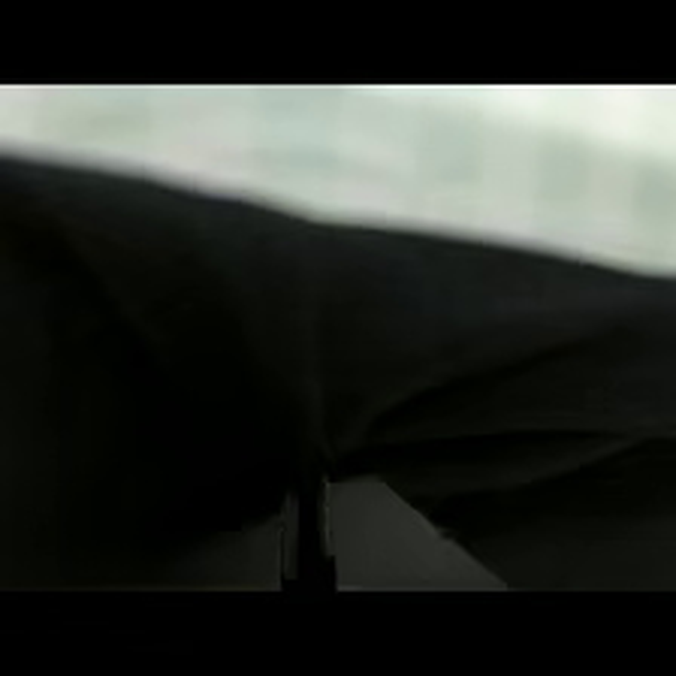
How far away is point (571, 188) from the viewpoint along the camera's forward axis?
1.198ft

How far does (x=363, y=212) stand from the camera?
12.02 inches

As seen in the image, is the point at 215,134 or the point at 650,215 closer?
the point at 215,134

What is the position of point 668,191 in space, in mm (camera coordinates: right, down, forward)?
(198, -89, 407)

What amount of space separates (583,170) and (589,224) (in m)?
0.03

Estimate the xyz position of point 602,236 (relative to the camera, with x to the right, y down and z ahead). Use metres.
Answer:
(0.153, -0.060, 0.385)

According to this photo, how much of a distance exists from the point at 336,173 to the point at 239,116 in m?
0.05

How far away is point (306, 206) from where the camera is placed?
0.29 meters

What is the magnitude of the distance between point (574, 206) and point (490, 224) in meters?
0.06

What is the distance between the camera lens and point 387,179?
308mm

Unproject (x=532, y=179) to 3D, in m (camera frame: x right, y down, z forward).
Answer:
(0.105, -0.082, 0.350)

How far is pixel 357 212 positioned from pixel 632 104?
185 millimetres

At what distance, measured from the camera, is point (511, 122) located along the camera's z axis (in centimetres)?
34.0

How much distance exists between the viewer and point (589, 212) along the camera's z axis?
37.5cm

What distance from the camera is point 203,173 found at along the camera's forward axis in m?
0.27

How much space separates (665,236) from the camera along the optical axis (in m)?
0.41

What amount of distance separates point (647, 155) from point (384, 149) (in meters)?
0.18

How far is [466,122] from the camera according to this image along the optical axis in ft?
1.06

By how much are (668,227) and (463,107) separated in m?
0.16

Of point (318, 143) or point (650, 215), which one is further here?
point (650, 215)
